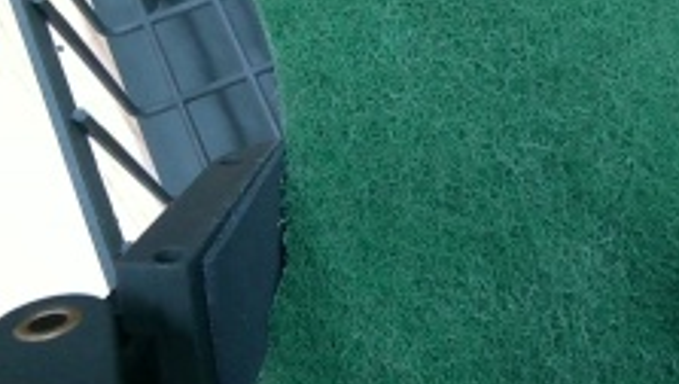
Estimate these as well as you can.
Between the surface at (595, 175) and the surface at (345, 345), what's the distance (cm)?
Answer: 3.8 cm.
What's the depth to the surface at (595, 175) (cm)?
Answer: 8.2 cm.
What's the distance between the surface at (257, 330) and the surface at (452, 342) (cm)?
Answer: 2.4 cm.
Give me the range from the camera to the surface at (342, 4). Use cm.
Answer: 9.5 cm.
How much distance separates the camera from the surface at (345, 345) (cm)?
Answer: 8.2 cm.
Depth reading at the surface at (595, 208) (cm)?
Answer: 8.1 cm.
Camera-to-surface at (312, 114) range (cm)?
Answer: 9.2 cm.
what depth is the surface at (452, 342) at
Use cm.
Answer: 7.9 cm.
